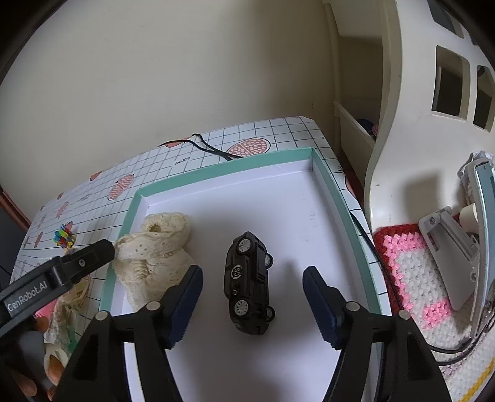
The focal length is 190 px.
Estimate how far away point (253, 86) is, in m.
0.33
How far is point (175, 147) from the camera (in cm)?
34.3
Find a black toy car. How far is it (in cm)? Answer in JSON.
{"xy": [249, 284], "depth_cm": 11.8}
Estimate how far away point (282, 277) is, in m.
0.15
